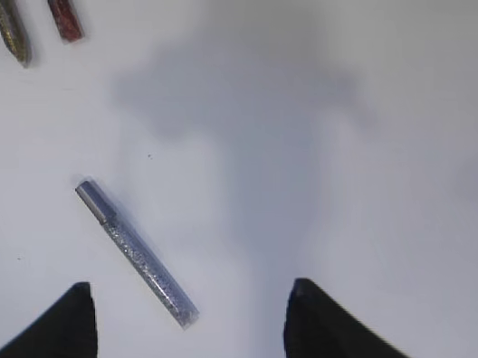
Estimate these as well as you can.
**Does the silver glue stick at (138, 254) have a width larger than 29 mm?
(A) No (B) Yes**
A

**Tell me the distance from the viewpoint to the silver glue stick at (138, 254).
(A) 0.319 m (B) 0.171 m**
A

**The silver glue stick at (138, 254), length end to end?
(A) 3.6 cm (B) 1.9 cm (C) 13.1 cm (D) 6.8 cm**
C

